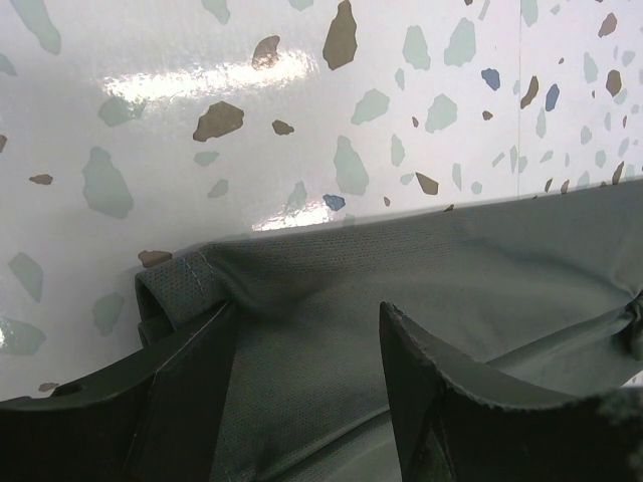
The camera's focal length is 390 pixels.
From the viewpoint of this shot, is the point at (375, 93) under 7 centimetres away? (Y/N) N
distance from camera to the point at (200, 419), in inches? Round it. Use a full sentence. Seen from the camera, the point at (200, 419) lies at a depth of 4 inches.
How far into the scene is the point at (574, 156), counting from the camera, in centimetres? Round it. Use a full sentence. Seen from the camera, the point at (574, 156) lies at a depth of 25 centimetres.
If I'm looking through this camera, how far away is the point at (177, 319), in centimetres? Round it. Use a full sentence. The point at (177, 319) lies at roughly 13 centimetres from the camera.
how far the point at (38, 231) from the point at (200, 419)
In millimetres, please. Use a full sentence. The actual distance between the point at (38, 231) and the point at (200, 419) is close to 73 millimetres.
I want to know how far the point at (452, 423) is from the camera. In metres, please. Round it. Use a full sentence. Measured from the camera, the point at (452, 423) is 0.07 metres away.
